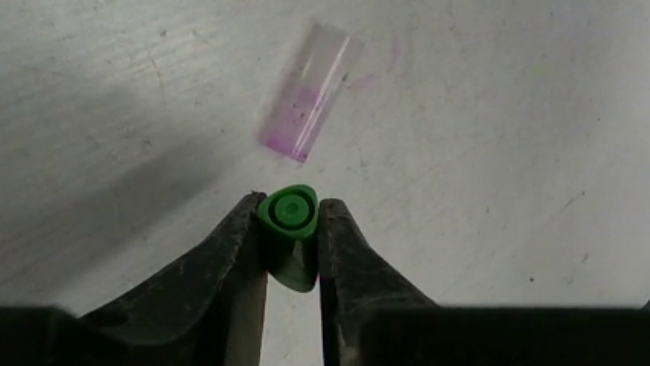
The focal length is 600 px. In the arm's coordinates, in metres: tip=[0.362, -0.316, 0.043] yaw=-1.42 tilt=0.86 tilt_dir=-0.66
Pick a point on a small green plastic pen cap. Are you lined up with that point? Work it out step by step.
Small green plastic pen cap: at (286, 212)
Spot straight below the gripper: (233, 178)
Offset right in the picture ≈ -0.015 m (as if seen from straight overhead; perspective puts the point's pixel right of the landing spot)
Offset up in the picture ≈ 0.011 m (as if seen from straight overhead; perspective puts the point's pixel below the landing spot)
Picture right, in the arm's axes = (cos(yaw), sin(yaw)) = (cos(-1.42), sin(-1.42)) = (0.150, -0.989)
Picture up, in the arm's axes = (-sin(yaw), cos(yaw)) = (0.989, 0.150)
Move = offset right · picture right + offset up · picture up = -0.015 · (0.150, -0.989) + 0.011 · (0.989, 0.150) = (0.009, 0.016) m
Goal = tip + move = (0.362, -0.316) + (0.009, 0.016) = (0.371, -0.300) m
Length of the move = √(0.009² + 0.016²) = 0.018 m
Lined up (within 0.02 m)? 0.018 < 0.02, so yes
